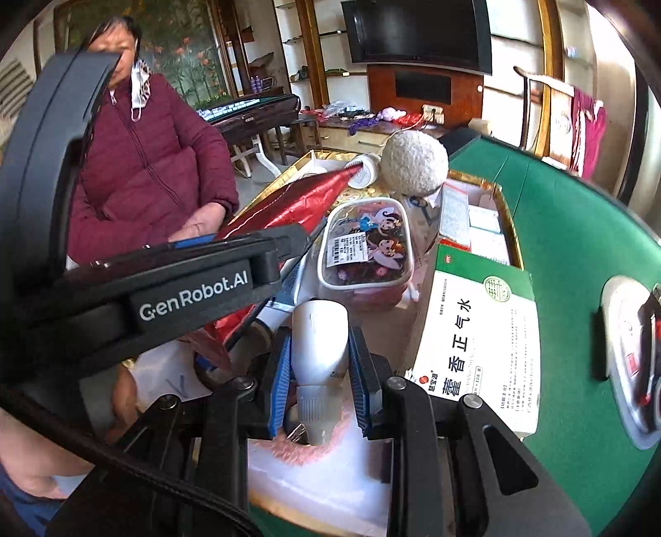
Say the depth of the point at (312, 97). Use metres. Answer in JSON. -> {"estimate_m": 2.161}
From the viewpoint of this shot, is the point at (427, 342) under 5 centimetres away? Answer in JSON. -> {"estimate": false}
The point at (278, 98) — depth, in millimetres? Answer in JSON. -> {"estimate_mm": 1259}
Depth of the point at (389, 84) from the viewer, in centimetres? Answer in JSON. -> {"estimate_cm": 166.6}
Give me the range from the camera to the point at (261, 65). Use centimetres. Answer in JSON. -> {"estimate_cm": 218.4}
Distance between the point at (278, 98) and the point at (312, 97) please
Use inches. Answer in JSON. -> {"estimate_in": 46.4}
